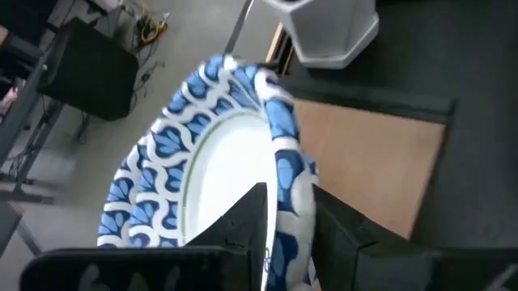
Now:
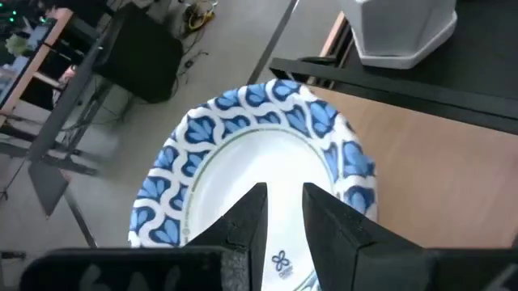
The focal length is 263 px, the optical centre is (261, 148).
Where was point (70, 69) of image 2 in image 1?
[12, 92]
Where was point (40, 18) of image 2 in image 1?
out of view
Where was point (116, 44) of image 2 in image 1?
[63, 61]
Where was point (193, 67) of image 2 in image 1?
[150, 80]
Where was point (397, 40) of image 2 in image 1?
[329, 42]
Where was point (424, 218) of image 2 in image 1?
[351, 202]
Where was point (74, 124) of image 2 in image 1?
[22, 150]
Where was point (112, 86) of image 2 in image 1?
[62, 106]
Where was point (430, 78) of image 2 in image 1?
[363, 75]
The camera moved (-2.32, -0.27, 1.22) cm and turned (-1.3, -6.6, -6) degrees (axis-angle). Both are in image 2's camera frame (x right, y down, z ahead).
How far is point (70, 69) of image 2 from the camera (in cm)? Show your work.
In image 1: (12, 92)
Lens distortion: small
Without the rotation = (12, 92) rotated by (1.3, 6.6, 6) degrees = (69, 69)
Shift in x = 69 − 70 = -1 px, too small to triangulate
Depth by eye ≈ 233.5 cm
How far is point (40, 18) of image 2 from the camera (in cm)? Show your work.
In image 1: out of view, so can't triangulate
Depth by eye ≈ 219.6 cm
